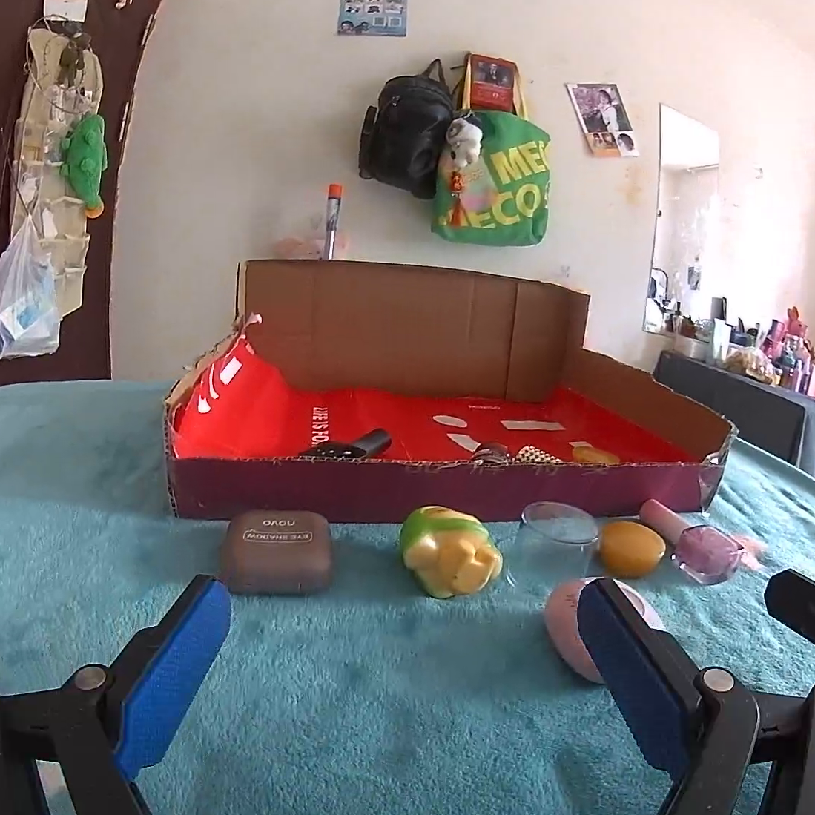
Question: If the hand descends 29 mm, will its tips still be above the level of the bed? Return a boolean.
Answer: True.

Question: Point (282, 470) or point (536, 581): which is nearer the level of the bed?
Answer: point (536, 581)

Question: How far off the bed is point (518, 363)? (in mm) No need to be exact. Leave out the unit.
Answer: 47

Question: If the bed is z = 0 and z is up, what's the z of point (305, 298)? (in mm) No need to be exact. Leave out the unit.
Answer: 99

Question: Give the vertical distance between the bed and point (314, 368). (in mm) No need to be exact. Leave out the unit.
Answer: 28

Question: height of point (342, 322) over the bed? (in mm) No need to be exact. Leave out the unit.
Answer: 77

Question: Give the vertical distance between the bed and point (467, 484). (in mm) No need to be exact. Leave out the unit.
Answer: 27

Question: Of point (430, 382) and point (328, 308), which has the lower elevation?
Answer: point (430, 382)

